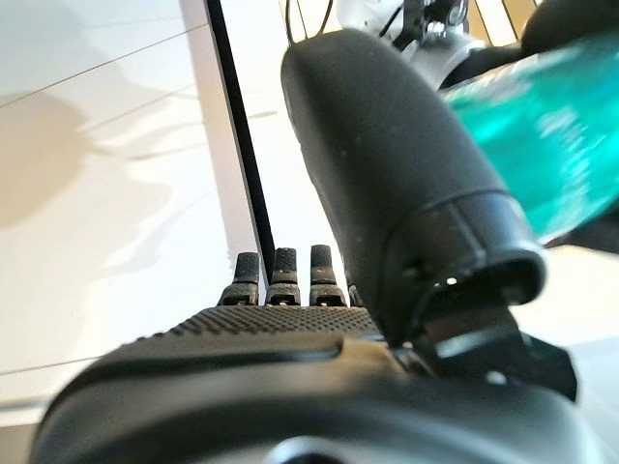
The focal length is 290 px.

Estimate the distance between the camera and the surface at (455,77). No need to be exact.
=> 20 cm
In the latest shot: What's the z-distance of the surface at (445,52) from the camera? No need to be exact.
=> 20 cm
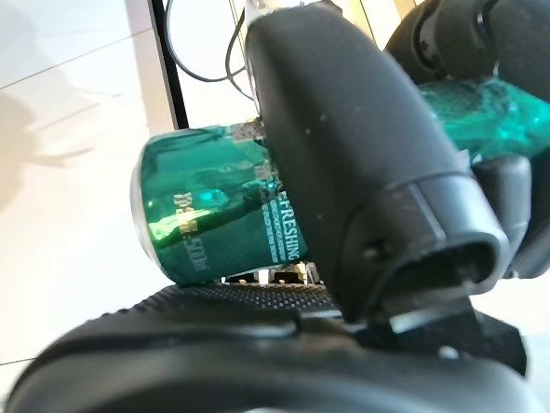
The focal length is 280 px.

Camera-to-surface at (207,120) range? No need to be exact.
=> 35 cm
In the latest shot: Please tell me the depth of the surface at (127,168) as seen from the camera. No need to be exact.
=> 37 cm
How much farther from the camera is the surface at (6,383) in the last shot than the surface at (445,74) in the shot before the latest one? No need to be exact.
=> 14 cm
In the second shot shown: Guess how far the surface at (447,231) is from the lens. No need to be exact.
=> 5 cm
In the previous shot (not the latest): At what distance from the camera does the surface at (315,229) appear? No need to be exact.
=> 34 cm
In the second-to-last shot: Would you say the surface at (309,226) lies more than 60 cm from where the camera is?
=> Nope
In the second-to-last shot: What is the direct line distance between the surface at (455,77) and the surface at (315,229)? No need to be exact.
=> 20 cm
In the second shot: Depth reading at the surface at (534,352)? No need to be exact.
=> 30 cm
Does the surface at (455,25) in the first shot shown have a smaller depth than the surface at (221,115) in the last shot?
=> Yep
